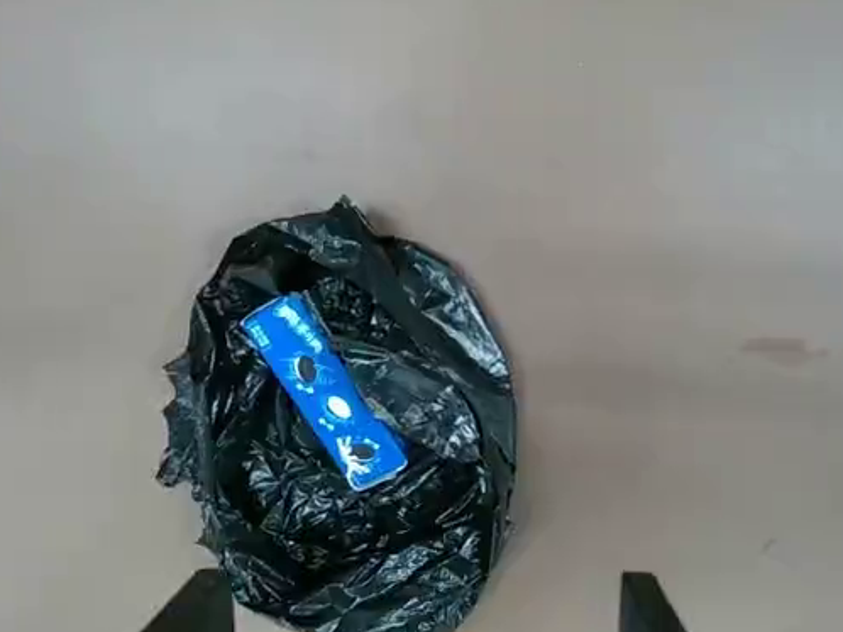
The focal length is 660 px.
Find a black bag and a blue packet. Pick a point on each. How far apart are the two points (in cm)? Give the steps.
Black bag: at (381, 570), depth: about 60.4 cm
Blue packet: at (283, 329), depth: about 52.7 cm
Gap in the image plane: about 22.8 cm
Depth gap = 60.4 - 52.7 = 7.7 cm
Total distance = sqrt(gap in the image plane^2 + depth gap^2) = sqrt(22.8^2 + 7.7^2) = 24.1 cm
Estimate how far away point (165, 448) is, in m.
0.626
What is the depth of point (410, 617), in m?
0.586
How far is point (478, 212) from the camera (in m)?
0.566
